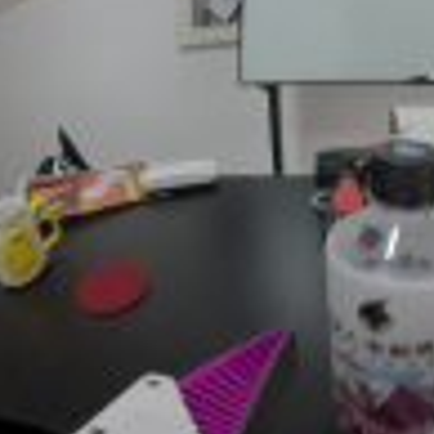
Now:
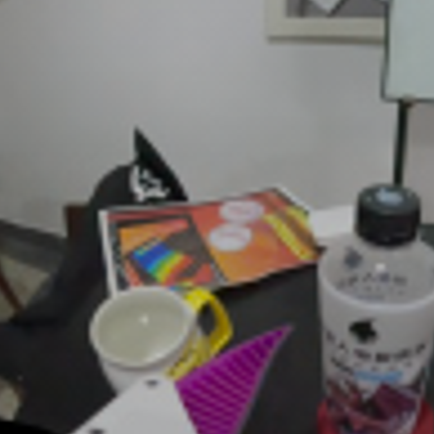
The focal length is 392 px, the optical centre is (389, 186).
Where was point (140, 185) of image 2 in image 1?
[60, 169]
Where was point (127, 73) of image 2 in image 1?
[72, 89]
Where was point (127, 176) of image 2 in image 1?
[52, 164]
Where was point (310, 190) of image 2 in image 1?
hidden
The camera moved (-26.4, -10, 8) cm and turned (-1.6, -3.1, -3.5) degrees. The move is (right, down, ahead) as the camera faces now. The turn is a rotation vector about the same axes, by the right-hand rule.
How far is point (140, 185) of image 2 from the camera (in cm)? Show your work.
In image 1: (60, 169)
Lens distortion: too large to triangulate
Depth by eye ~ 61.3 cm
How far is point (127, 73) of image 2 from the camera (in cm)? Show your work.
In image 1: (72, 89)
Lens distortion: too large to triangulate
Depth by eye ~ 114.0 cm
